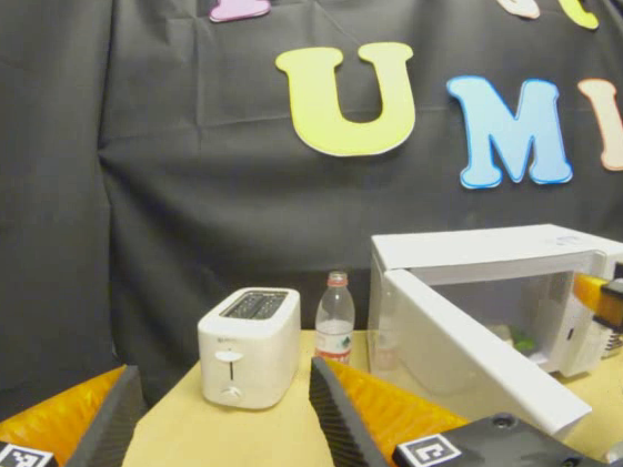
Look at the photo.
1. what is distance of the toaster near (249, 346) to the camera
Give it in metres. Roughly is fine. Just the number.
0.48
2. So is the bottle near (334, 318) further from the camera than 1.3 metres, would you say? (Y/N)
N
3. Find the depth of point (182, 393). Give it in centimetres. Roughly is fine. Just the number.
54
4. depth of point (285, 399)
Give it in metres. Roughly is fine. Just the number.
0.55
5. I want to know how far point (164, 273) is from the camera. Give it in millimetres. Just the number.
866
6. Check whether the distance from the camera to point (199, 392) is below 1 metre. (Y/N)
Y
